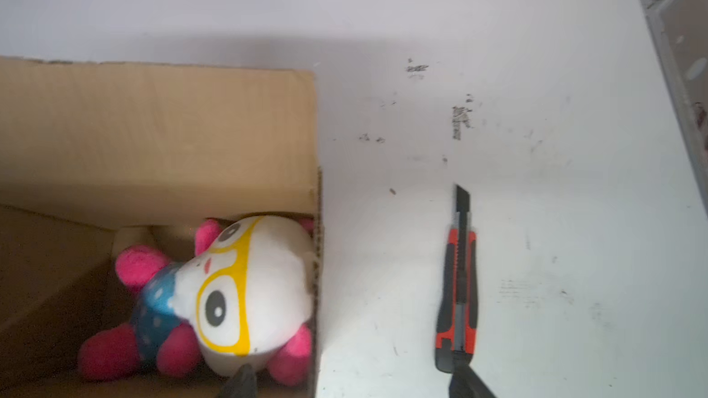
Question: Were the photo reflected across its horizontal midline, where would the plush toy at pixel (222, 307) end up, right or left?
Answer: Left

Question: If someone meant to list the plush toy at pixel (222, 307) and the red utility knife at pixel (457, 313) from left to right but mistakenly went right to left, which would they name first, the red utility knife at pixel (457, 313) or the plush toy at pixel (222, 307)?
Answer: The red utility knife

